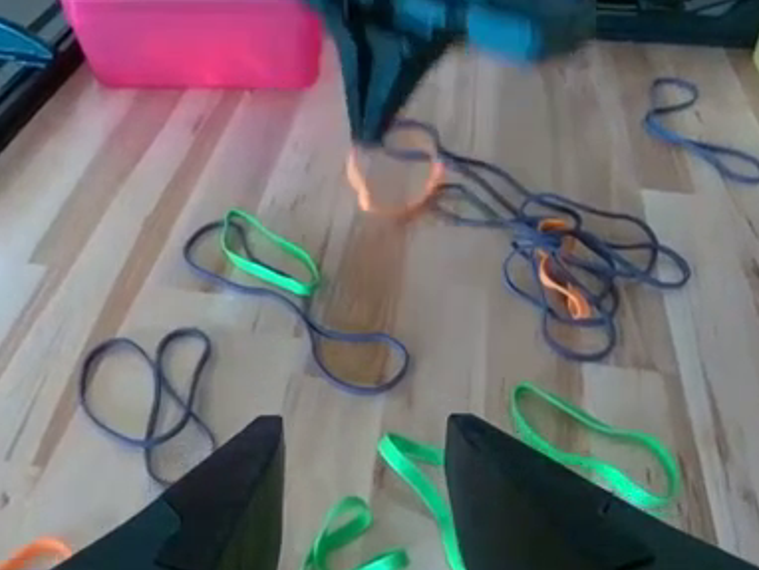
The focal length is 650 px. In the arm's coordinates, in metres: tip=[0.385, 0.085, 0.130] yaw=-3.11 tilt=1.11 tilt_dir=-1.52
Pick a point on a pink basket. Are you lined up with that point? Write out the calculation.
Pink basket: at (175, 28)
Spot straight below the gripper: below the picture
Gap right in the picture ≈ -0.109 m
Gap up in the picture ≈ 0.390 m
Picture right, in the arm's axes = (cos(yaw), sin(yaw)) = (cos(-3.11), sin(-3.11)) = (-1.000, -0.032)
Picture up, in the arm's axes = (-sin(yaw), cos(yaw)) = (0.032, -1.000)
Move = gap right × picture right + gap up × picture up = -0.109 × (-1.000, -0.032) + 0.390 × (0.032, -1.000) = (0.121, -0.387) m
New position = tip + move = (0.385, 0.085) + (0.121, -0.387) = (0.506, -0.302) m
Distance to move = √(0.121² + (-0.387)²) = 0.405 m
Lined up (within 0.02 m)? 0.405 ≥ 0.02, so no
